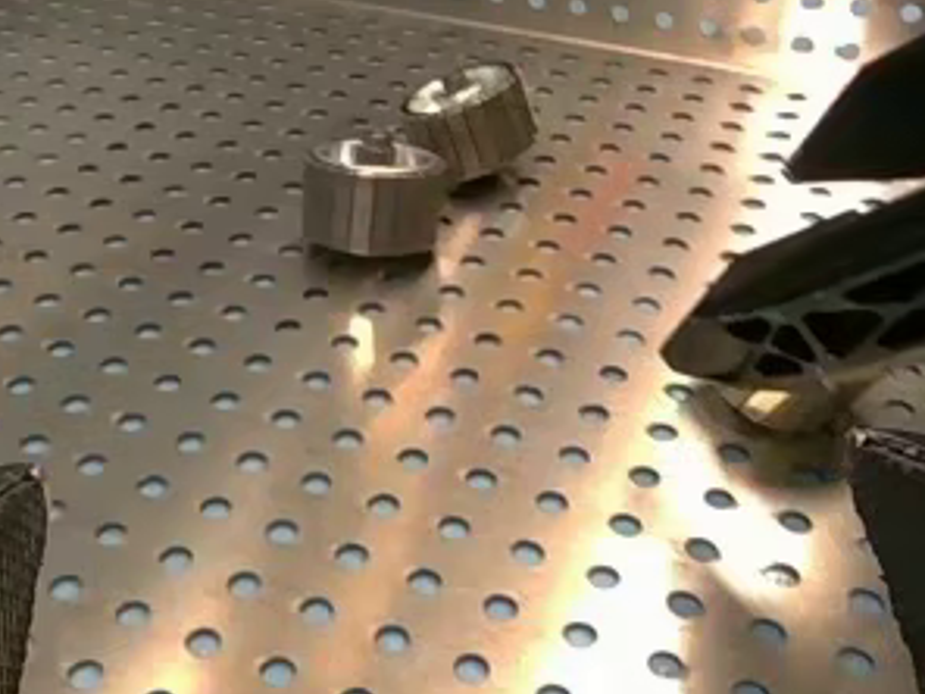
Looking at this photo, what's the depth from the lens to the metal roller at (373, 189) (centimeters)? 29.2 centimeters
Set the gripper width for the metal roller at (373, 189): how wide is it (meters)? 0.034 meters
